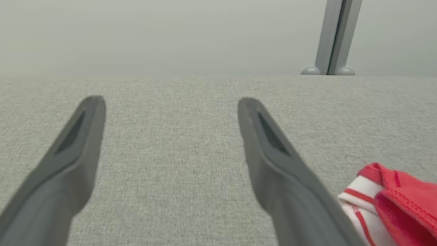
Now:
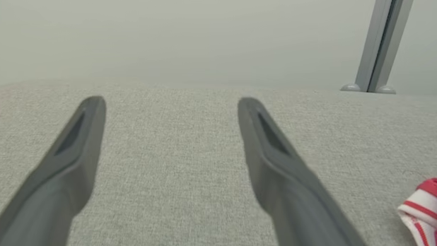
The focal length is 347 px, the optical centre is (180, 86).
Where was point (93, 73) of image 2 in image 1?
[49, 69]
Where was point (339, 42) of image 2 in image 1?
[297, 26]
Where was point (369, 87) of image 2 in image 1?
[329, 69]
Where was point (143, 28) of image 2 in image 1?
[98, 20]
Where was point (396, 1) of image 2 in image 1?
out of view
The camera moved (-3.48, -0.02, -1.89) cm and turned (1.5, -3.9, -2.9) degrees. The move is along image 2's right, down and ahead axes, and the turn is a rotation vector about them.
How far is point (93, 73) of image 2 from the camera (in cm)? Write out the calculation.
Same point in image 1: (49, 69)
Lens distortion: small
Corrected for the turn = (49, 69) rotated by (-1.5, 3.9, 2.9) degrees = (76, 73)
Parallax in x = 76 - 93 = -17 px
Pixels from centre = 76 - 180 = -104 px
Depth = (focal length * move right - pixels from centre * move ahead) / parallax = (347 * (-3.48) - (-104) * (-1.89)) / (-17) = (-1207.56 - 196.56) / (-17) = -1404.12 / (-17) = 82.6 cm
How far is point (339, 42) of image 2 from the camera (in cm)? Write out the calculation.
Same point in image 1: (297, 26)
Lens distortion: small
Corrected for the turn = (297, 26) rotated by (-1.5, 3.9, 2.9) degrees = (326, 41)
Parallax in x = 326 - 339 = -13 px
Pixels from centre = 326 - 180 = 146 px
Depth = (focal length * move right - pixels from centre * move ahead) / parallax = (347 * (-3.48) - 146 * (-1.89)) / (-13) = (-1207.56 - (-275.94)) / (-13) = -931.62 / (-13) = 71.7 cm
